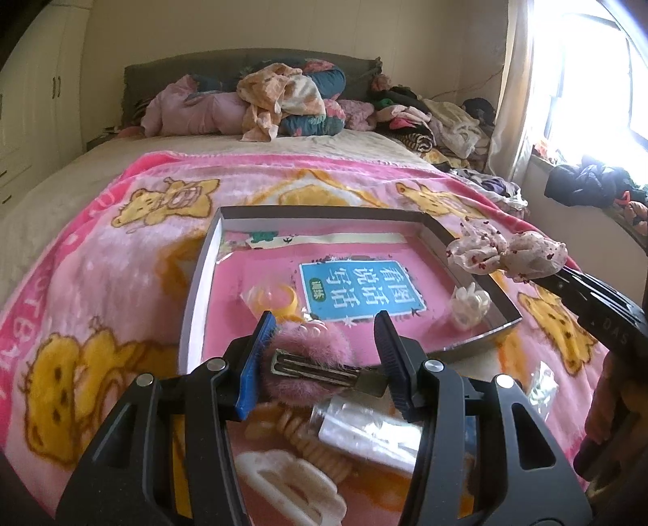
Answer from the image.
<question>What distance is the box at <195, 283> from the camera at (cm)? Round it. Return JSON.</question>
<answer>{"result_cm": 19}</answer>
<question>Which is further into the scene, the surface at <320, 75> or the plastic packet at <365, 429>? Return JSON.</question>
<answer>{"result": "surface at <320, 75>"}</answer>
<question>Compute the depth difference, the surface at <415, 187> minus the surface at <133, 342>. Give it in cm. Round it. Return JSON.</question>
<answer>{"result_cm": 42}</answer>
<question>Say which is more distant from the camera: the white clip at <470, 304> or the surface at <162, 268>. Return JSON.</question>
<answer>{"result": "surface at <162, 268>"}</answer>
